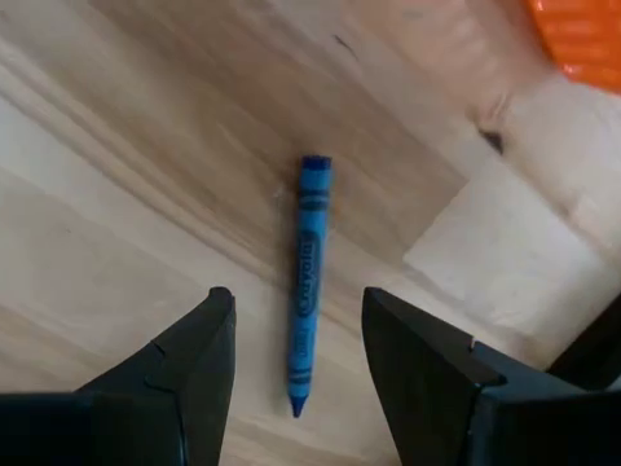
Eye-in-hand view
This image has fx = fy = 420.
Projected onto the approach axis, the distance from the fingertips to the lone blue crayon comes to 2 centimetres.
